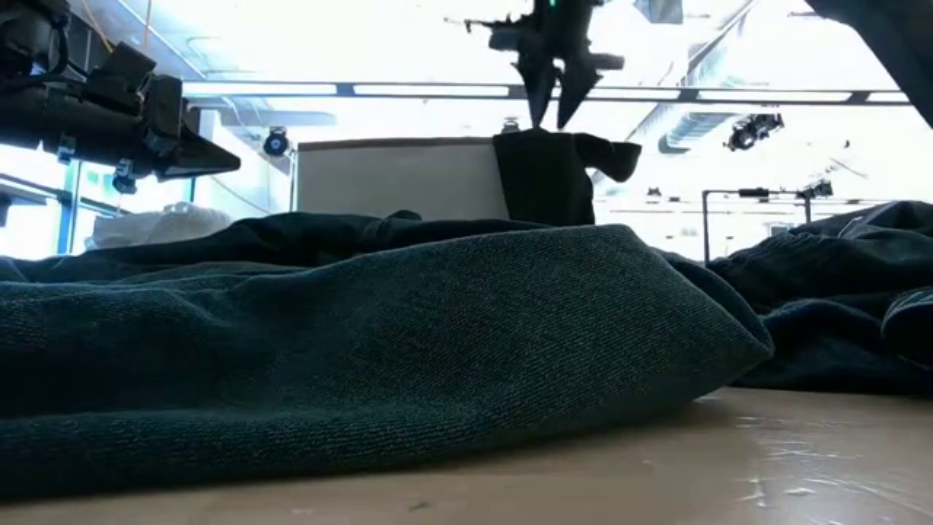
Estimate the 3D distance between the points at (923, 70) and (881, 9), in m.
0.06
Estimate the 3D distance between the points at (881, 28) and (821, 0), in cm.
6.5
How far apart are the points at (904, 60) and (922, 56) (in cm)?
1.5
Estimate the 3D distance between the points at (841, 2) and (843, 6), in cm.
0.5
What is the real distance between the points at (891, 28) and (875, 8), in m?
0.02
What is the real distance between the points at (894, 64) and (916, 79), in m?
0.02
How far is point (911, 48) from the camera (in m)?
0.40
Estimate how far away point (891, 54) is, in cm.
41.9
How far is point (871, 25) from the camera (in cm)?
42.4
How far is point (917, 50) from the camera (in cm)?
39.6
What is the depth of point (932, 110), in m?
0.41
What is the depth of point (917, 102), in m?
0.42
